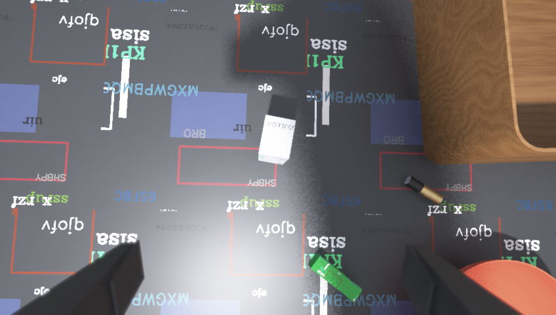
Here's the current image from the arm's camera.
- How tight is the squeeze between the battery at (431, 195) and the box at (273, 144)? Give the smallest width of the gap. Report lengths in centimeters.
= 16
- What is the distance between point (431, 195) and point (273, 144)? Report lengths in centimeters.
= 23
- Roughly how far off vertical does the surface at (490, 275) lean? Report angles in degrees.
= 43
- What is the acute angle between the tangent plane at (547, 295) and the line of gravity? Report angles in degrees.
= 28
